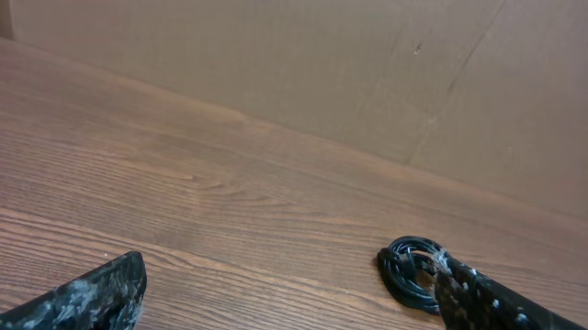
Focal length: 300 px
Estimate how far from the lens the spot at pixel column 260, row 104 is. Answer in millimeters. 603 mm
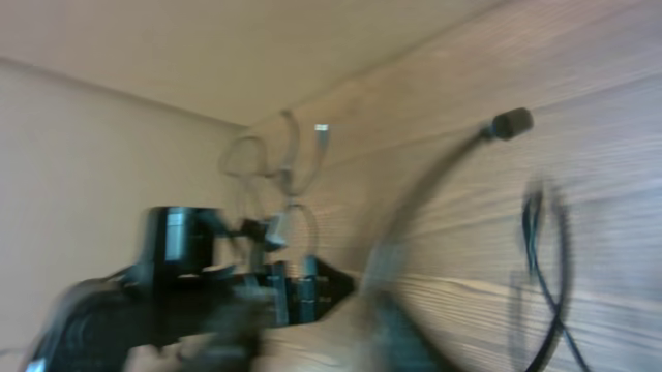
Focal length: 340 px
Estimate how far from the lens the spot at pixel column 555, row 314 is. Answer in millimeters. 363 mm
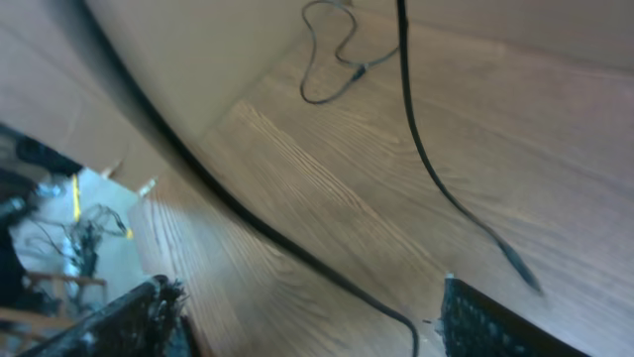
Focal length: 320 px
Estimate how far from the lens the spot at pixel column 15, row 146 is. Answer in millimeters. 2939 mm
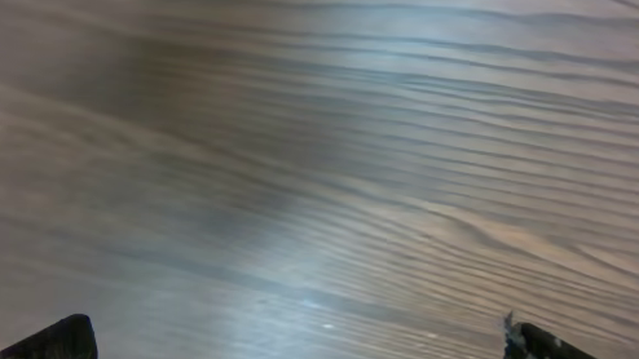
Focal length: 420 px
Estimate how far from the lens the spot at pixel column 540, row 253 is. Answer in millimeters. 249 mm
